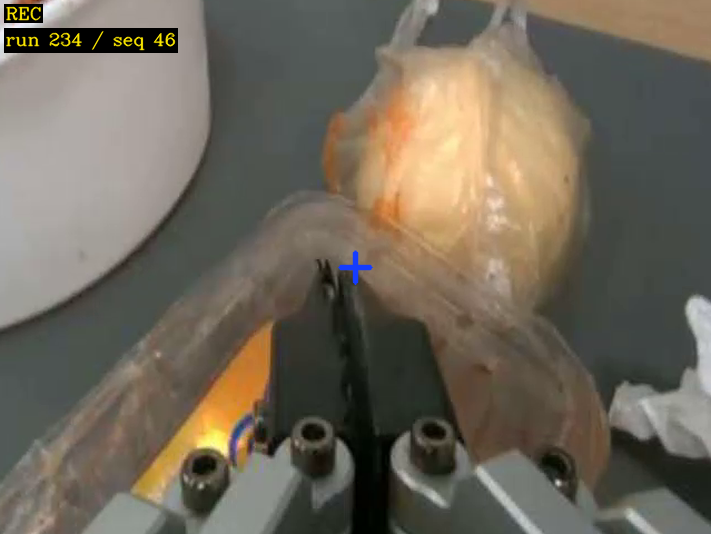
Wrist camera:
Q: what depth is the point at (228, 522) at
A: 7.1 cm
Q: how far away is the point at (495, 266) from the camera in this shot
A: 17.6 cm
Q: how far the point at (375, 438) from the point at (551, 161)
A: 11.6 cm
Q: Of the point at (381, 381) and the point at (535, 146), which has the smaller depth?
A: the point at (381, 381)
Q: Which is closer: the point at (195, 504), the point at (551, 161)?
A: the point at (195, 504)
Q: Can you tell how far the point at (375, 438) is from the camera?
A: 9.4 cm
